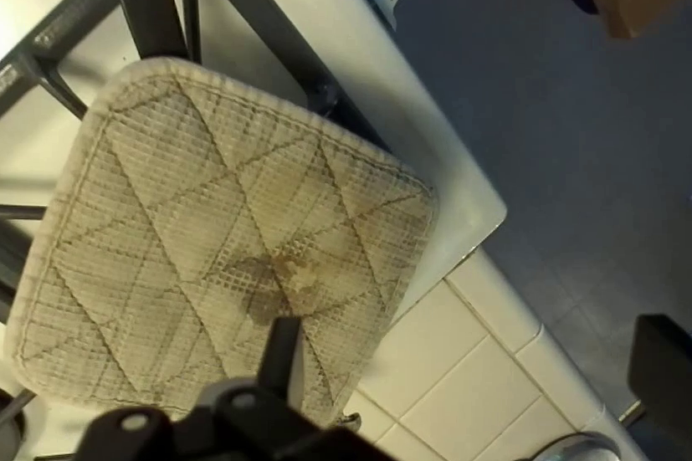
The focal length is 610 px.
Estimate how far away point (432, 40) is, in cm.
139.2
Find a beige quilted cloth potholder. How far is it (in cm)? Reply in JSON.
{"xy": [234, 217], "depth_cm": 31.2}
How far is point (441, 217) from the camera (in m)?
0.46
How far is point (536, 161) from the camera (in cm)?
162.2
